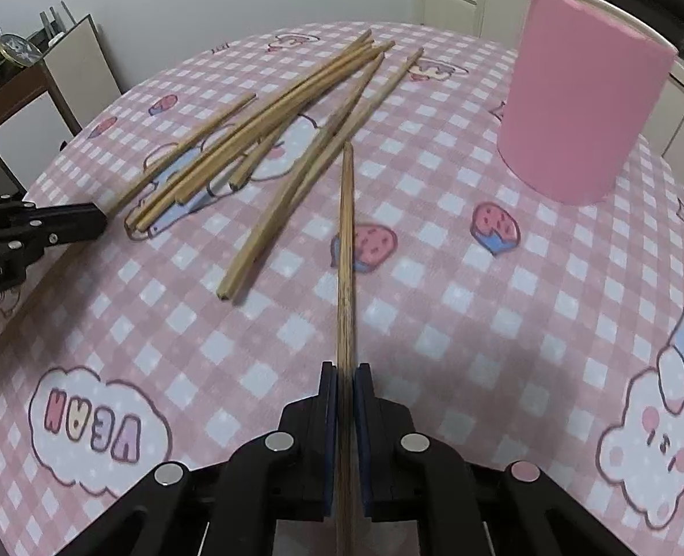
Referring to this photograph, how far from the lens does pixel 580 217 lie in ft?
0.540

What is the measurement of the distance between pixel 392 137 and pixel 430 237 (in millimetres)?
78

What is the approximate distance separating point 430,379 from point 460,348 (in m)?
0.018

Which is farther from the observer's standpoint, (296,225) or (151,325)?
(296,225)

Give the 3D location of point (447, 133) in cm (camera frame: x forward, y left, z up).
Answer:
(20.3, -6.6, 9.1)

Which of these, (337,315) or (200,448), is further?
(337,315)

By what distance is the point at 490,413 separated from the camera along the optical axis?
4.63 inches

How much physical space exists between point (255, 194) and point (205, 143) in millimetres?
72

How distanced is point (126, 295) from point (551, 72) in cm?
23.2

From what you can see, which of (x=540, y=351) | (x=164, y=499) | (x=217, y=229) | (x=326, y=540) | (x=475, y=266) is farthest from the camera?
(x=217, y=229)

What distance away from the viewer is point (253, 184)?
0.188m

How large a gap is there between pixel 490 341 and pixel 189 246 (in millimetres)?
147

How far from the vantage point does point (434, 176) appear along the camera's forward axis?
18.3 centimetres

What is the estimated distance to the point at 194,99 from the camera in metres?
0.251

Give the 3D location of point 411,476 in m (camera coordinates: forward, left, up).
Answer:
(0.071, -0.016, -0.045)

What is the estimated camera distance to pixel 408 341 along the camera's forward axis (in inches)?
5.35

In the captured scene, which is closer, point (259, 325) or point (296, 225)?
point (259, 325)

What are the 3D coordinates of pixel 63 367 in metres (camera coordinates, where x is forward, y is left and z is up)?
(0.136, 0.142, -0.044)

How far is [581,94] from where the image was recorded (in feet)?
0.387

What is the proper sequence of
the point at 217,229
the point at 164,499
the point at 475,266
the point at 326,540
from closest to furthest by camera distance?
1. the point at 164,499
2. the point at 326,540
3. the point at 475,266
4. the point at 217,229

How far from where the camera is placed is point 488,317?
0.139m

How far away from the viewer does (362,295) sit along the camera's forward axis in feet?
0.486

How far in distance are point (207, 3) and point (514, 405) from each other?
160.2 cm
